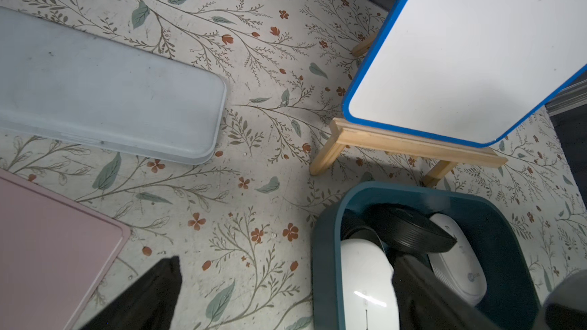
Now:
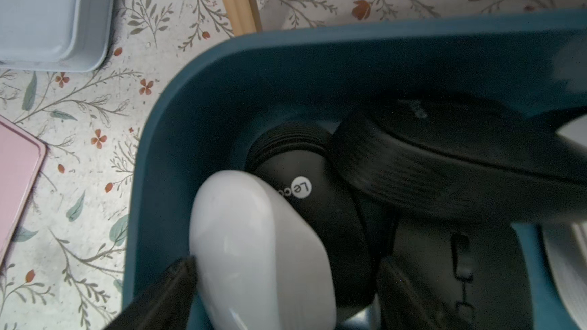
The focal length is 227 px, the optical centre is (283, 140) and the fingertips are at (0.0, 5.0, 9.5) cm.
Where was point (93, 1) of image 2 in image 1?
[220, 121]
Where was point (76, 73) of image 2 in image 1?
[175, 163]
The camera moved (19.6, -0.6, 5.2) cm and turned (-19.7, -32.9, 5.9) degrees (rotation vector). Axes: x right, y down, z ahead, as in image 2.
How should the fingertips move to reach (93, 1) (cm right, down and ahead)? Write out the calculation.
Same point in image 1: (220, 121)
Lens distortion: small
With the camera's turn undone = (220, 121) rotated by (19.7, 32.9, -5.9) degrees = (349, 34)
Shift in x = 349 − 93 = 256 px
Pixels from centre = 349 − 283 = 66 px
Depth = (focal length × move right − pixels from centre × move ahead) ÷ shift = (227 × 19.6 − 66 × 5.2) ÷ 256 = (4449.2 − 343.2) ÷ 256 = 4106 ÷ 256 = 16.0 cm
Right of the camera ≈ -13.4 cm
Down from the camera ≈ -9.1 cm
From the fingertips = (right, down, depth) − fingertips = (-13.4, -9.1, 16.0) − (0.0, 5.0, 9.5) = (-13.4, -14.1, 6.5) cm
Between the fingers? no
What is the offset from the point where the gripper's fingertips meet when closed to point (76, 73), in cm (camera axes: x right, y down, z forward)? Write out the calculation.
Same point in image 1: (175, 163)
Lens distortion: small
With the camera's turn undone = (175, 163) rotated by (19.7, 32.9, -5.9) degrees = (312, 87)
Shift in x = 312 − 76 = 236 px
Pixels from centre = 312 − 283 = 29 px
Depth = (focal length × move right − pixels from centre × move ahead) ÷ shift = (227 × 19.6 − 29 × 5.2) ÷ 236 = (4449.2 − 150.8) ÷ 236 = 4298.4 ÷ 236 = 18.2 cm
Right of the camera ≈ -16.6 cm
Down from the camera ≈ -5.0 cm
From the fingertips = (right, down, depth) − fingertips = (-16.6, -5.0, 18.2) − (0.0, 5.0, 9.5) = (-16.6, -10.0, 8.7) cm
Between the fingers? no
